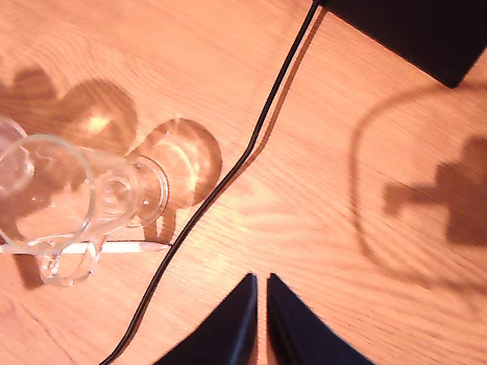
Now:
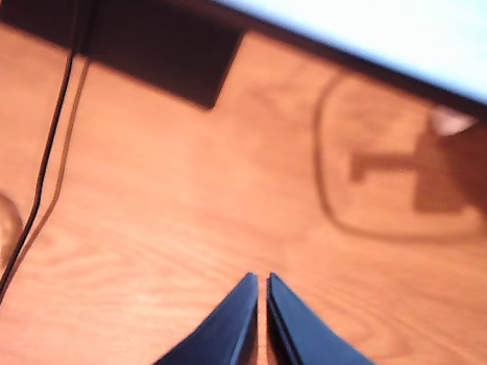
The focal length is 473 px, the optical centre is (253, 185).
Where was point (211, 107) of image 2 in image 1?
[455, 84]
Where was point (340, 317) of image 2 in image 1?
out of view
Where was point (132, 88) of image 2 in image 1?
[370, 46]
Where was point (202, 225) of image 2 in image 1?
[415, 210]
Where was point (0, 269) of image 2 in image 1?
[191, 206]
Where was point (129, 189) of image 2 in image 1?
[342, 154]
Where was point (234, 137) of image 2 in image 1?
[474, 122]
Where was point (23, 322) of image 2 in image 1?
[203, 264]
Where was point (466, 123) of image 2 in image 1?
out of view
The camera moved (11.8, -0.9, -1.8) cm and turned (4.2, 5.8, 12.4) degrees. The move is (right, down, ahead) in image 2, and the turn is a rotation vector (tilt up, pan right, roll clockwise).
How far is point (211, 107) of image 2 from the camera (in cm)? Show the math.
Same point in image 1: (455, 84)
Lens distortion: small
Without the rotation = (455, 84) rotated by (-4.2, -5.8, -12.4) degrees = (377, 89)
Disparity in x = 377 - 211 = 166 px
Pixels from centre = 377 - 253 = 124 px
Depth = (focal length * move right - pixels from centre * move ahead) / disparity = (473 * 11.8 - 124 * (-1.8)) / 166 = (5581.4 - (-223.2)) / 166 = 5804.6 / 166 = 35.0 cm
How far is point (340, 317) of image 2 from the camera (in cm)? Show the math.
Same point in image 1: out of view, so can't triangulate
Depth ≈ 33.7 cm
